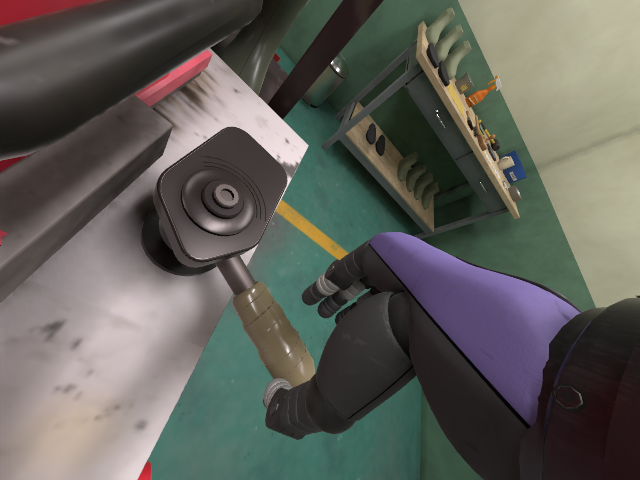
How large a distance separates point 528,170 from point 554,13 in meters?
1.195

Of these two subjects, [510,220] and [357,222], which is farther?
[510,220]

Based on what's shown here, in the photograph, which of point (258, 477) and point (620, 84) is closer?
point (258, 477)

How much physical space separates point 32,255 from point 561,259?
2443 millimetres

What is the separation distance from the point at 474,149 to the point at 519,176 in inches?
34.83

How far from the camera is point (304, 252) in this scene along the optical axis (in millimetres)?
1510

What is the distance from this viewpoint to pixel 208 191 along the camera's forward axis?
144mm

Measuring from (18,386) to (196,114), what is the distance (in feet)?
0.799

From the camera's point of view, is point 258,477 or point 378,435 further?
point 378,435

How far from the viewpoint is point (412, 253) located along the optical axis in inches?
3.64

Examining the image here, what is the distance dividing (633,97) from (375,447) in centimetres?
292.8

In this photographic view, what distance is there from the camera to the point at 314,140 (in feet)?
6.344

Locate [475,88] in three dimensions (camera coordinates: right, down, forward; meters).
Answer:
(1.217, -1.185, 1.875)

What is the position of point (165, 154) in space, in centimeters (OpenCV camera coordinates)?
(-13.9, -7.7, 21.6)

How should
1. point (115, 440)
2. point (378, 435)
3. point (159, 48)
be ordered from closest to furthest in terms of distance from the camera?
point (159, 48) < point (115, 440) < point (378, 435)

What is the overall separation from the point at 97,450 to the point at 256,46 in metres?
0.597

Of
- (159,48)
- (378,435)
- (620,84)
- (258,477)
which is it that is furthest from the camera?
(620,84)

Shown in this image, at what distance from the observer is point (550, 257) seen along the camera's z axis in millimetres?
1756

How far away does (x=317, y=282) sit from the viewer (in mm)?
174

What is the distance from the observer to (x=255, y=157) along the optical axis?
0.187 m

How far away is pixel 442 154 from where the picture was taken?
235.3 cm

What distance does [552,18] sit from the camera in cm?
150.0

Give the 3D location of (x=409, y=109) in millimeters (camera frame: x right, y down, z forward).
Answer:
(789, -1151, 2114)
